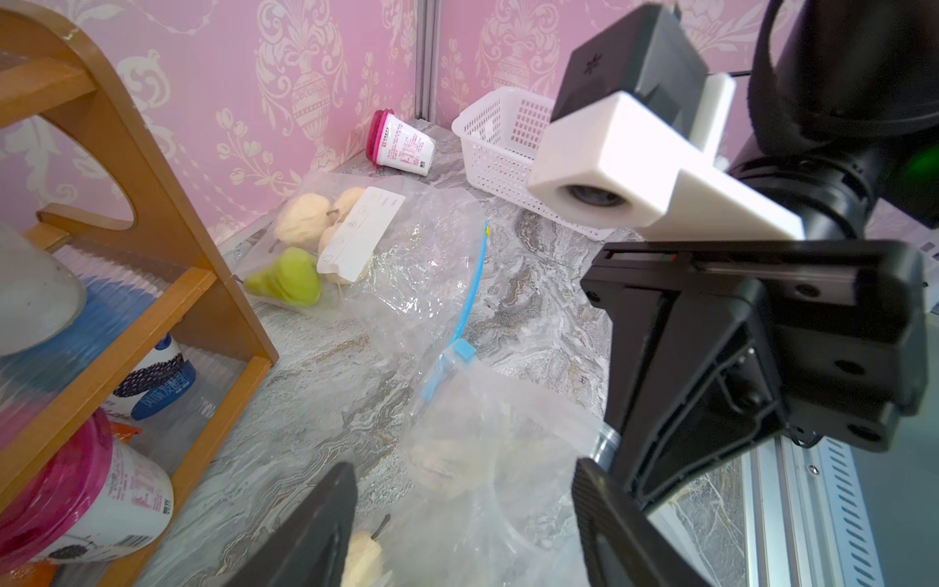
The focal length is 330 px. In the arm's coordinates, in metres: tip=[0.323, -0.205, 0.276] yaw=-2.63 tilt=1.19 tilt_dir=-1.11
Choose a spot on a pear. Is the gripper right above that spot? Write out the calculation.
Pear: at (288, 280)
Going straight down, the gripper lands at: (430, 555)
Offset right in the image ≈ -0.180 m
Offset up in the image ≈ 0.232 m
Image right, in the arm's axes = (cos(yaw), sin(yaw)) = (cos(-2.63), sin(-2.63)) = (-0.872, -0.490)
Image up, in the arm's axes = (-sin(yaw), cos(yaw)) = (0.490, -0.872)
Move = offset right * image right + offset up * image up = -0.180 * (-0.872, -0.490) + 0.232 * (0.490, -0.872) = (0.271, -0.114) m
Target = tip + move = (0.323, -0.205) + (0.271, -0.114) = (0.594, -0.319) m
Distance to move = sqrt(0.271^2 + (-0.114)^2) = 0.294 m
Lined up (within 0.02 m)? 0.294 >= 0.02, so no
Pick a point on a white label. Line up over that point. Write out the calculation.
White label: at (347, 253)
Going straight down, the gripper lands at: (430, 555)
Offset right in the image ≈ -0.110 m
Offset up in the image ≈ 0.239 m
Image right, in the arm's axes = (cos(yaw), sin(yaw)) = (cos(-2.63), sin(-2.63)) = (-0.872, -0.490)
Image up, in the arm's axes = (-sin(yaw), cos(yaw)) = (0.490, -0.872)
Move = offset right * image right + offset up * image up = -0.110 * (-0.872, -0.490) + 0.239 * (0.490, -0.872) = (0.213, -0.155) m
Target = tip + move = (0.323, -0.205) + (0.213, -0.155) = (0.536, -0.360) m
Distance to move = sqrt(0.213^2 + (-0.155)^2) = 0.263 m
Already lined up (within 0.02 m)? 0.263 >= 0.02, so no
